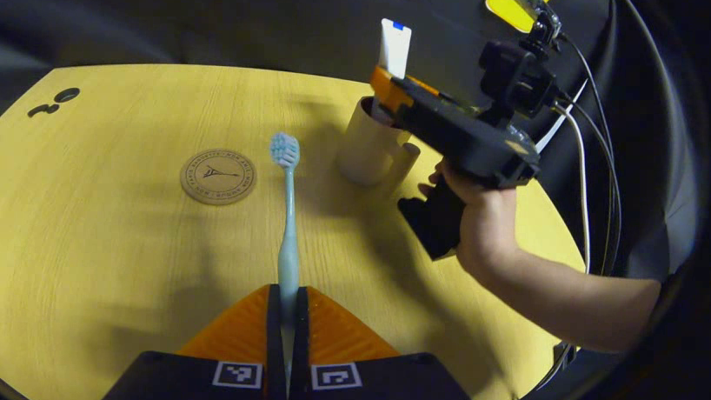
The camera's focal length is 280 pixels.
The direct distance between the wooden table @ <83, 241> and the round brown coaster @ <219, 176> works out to 17.3 cm.
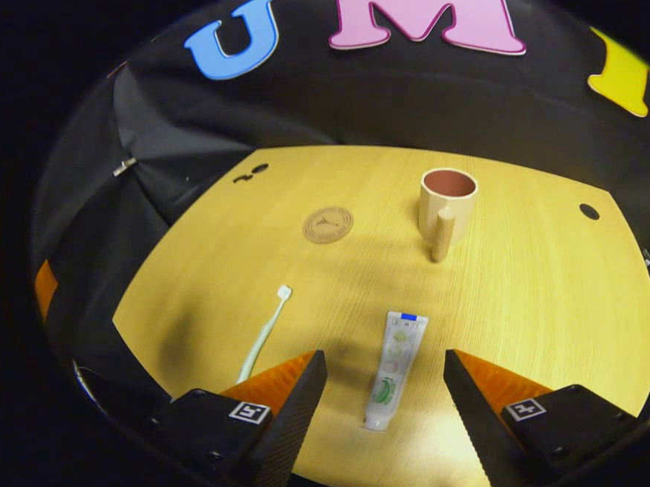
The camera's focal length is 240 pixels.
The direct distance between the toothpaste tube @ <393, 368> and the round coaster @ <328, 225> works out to 28.1 cm.
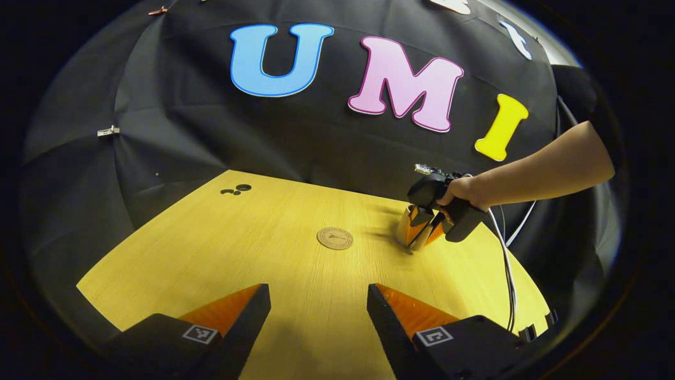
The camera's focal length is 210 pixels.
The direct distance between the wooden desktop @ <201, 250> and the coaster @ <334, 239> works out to 30.2 cm.
